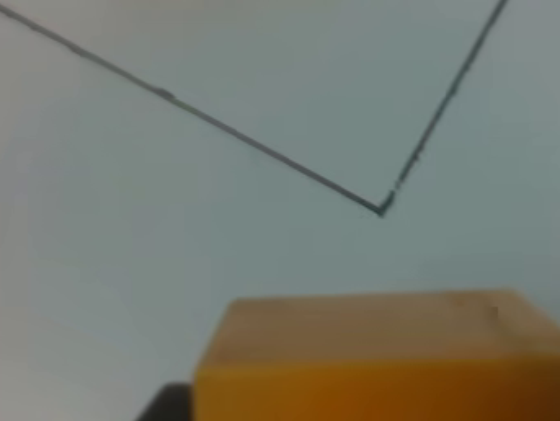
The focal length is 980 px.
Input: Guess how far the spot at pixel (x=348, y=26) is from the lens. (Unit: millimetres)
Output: 391mm.
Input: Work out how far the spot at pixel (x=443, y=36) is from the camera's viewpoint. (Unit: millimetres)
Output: 389mm.
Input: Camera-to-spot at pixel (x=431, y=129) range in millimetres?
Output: 380mm.
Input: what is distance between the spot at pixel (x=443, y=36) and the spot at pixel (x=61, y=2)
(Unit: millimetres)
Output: 152mm.
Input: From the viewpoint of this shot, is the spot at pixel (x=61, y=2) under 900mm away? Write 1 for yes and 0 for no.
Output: 1
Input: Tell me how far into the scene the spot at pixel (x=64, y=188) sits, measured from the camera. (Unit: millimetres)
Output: 376mm.
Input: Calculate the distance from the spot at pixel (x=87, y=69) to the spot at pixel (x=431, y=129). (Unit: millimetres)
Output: 136mm.
